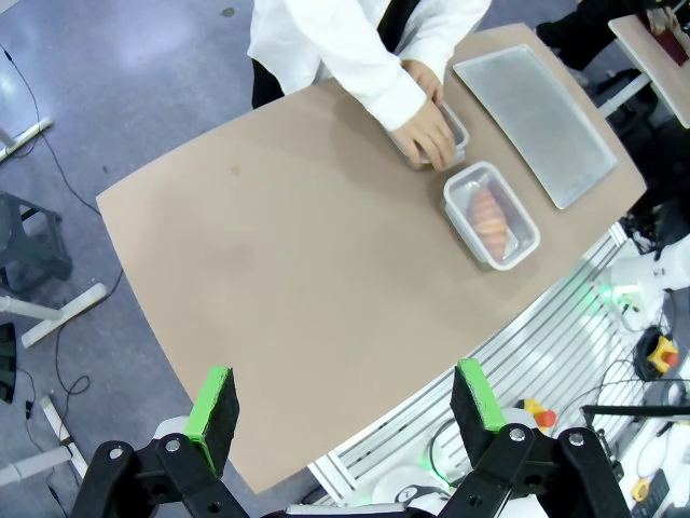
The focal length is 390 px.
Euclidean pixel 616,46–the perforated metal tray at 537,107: 275.5 centimeters.
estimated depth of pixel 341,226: 67.7 centimeters.
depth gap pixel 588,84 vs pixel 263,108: 139.0 centimeters.
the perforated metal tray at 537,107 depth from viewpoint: 82.8 centimeters.
